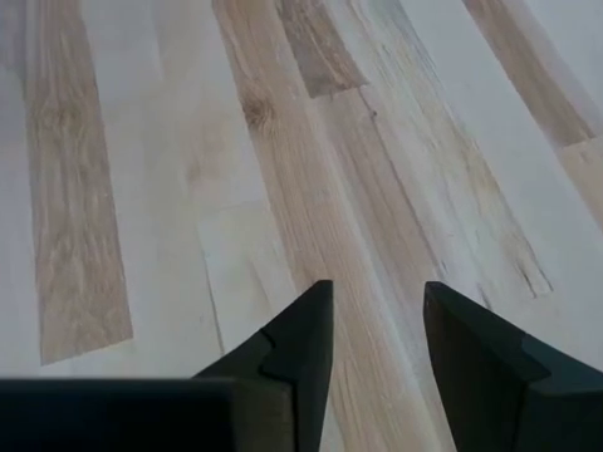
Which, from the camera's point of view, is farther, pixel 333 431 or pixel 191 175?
pixel 191 175

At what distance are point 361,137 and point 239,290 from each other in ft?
0.386

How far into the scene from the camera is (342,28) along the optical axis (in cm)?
28.6

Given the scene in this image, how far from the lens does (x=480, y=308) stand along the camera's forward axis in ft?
0.274

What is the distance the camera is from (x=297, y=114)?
0.262 m

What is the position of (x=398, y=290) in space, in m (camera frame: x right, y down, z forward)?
(0.053, 0.035, 0.215)

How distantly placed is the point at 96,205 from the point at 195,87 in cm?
9.8

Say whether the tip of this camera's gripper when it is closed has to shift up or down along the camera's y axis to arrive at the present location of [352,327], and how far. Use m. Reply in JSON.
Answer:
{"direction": "down", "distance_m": 0.034}

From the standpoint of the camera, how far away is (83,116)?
10.84 inches

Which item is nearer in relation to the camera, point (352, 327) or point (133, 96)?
point (352, 327)

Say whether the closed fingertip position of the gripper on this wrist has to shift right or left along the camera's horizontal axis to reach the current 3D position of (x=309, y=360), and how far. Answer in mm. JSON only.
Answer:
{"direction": "left", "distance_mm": 20}

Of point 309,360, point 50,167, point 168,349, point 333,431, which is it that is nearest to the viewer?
point 309,360

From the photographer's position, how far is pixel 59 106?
28.0 cm

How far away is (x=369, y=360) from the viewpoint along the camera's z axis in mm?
203

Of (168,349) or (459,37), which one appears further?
(459,37)

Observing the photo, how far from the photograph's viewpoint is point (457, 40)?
0.274m

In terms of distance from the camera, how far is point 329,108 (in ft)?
0.858

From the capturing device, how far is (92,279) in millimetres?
233

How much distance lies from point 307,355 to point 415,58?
25.7 cm

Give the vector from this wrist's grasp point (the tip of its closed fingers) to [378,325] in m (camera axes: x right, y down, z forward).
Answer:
(0.019, 0.033, 0.101)

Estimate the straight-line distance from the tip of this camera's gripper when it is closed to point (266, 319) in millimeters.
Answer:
119

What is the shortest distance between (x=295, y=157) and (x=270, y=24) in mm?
112

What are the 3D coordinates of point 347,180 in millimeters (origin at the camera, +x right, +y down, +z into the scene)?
(28, -27, 242)

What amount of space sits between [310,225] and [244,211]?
0.130 feet

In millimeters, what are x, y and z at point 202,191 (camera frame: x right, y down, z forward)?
(-57, -20, 247)

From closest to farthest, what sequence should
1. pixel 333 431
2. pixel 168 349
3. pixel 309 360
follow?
pixel 309 360, pixel 333 431, pixel 168 349

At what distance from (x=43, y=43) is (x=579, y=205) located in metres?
0.369
